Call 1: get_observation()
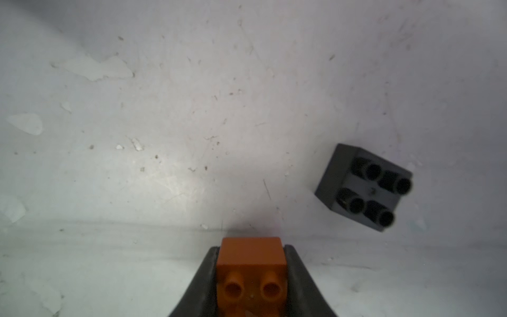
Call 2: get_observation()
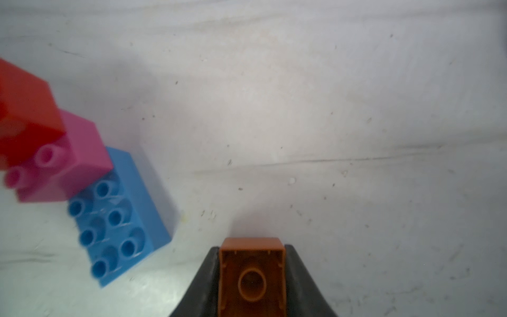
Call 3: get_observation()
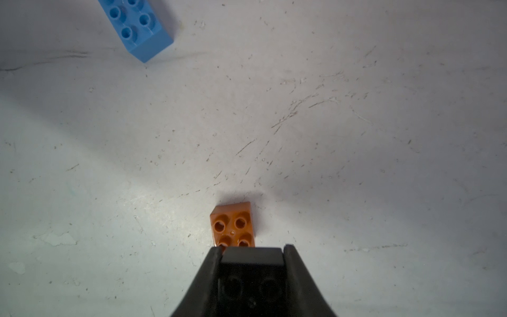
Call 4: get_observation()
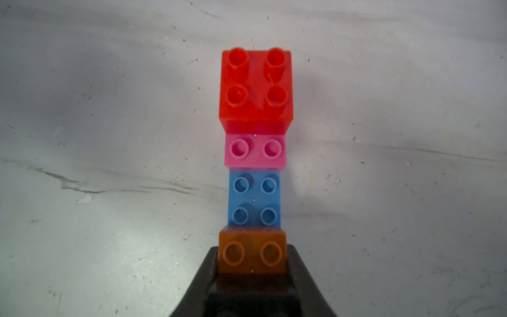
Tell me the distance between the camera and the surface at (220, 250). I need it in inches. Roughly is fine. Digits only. 3
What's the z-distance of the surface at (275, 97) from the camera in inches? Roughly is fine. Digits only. 3
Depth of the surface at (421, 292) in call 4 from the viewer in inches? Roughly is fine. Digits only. 5
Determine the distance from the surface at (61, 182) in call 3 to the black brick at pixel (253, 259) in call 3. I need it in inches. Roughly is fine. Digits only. 7
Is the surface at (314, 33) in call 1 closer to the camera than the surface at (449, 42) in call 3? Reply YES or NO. YES
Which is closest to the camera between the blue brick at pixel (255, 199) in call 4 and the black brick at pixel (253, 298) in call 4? black brick
